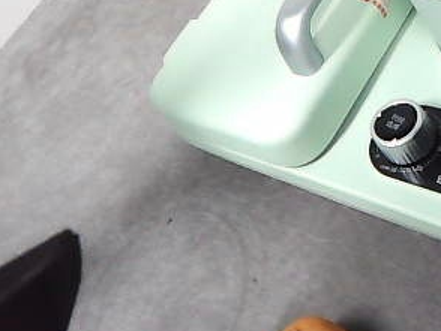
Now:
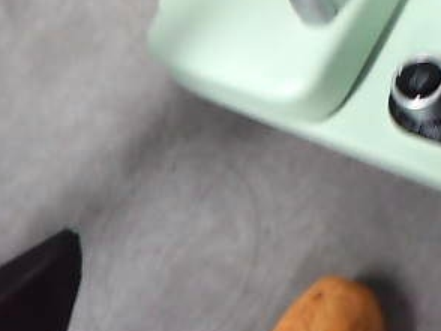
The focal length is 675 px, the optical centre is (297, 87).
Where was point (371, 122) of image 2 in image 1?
[352, 165]
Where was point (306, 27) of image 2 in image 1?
[295, 76]
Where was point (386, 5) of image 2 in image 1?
[368, 57]
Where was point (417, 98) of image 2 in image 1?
[394, 140]
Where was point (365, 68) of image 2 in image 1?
[348, 116]
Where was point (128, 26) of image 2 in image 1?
[136, 89]
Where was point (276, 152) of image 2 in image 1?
[267, 202]
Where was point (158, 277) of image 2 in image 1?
[146, 326]
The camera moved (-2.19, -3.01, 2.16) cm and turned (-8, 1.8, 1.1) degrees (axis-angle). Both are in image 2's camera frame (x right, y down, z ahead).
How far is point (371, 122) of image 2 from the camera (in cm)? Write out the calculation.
In image 1: (352, 165)
Lens distortion: small
With the camera's turn undone = (352, 165) rotated by (8, -1.8, -1.1) degrees = (331, 69)
Parallax in y = 69 − 122 = -53 px
Pixels from centre = 69 − 87 = -18 px
Depth = (focal length × move down − pixels from centre × move ahead) ÷ parallax = (675 × (-3.01) − (-18) × 2.16) ÷ (-53) = (-2031.75 − (-38.88)) ÷ (-53) = -1992.87 ÷ (-53) = 37.6 cm
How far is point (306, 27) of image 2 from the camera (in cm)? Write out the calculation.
In image 1: (295, 76)
Lens distortion: small
With the camera's turn undone = (295, 76) rotated by (8, -1.8, -1.1) degrees = (272, -19)
Parallax in y = -19 − 27 = -46 px
Pixels from centre = -19 − 87 = -106 px
Depth = (focal length × move down − pixels from centre × move ahead) ÷ parallax = (675 × (-3.01) − (-106) × 2.16) ÷ (-46) = (-2031.75 − (-228.96)) ÷ (-46) = -1802.79 ÷ (-46) = 39.2 cm
